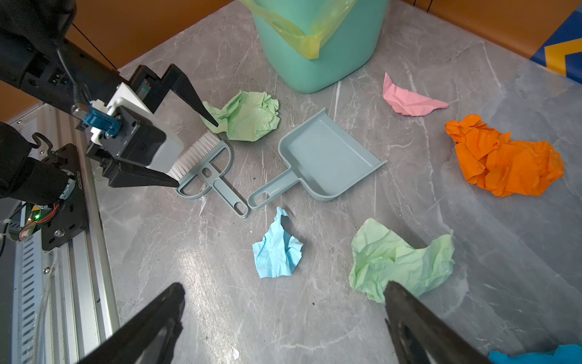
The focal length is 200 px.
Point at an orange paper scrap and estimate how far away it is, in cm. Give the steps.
Position in the image: (510, 167)
Edges: (488, 190), (510, 135)
Size in the image = sqrt((510 - 488)^2 + (190 - 135)^2) = 59 px
Real size: about 7.8 cm
Depth = focal length * real size / size in the image = 200 * 7.8 / 59 = 26.4 cm
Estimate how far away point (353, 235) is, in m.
0.26
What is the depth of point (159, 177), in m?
0.26
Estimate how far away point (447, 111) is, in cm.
31.3
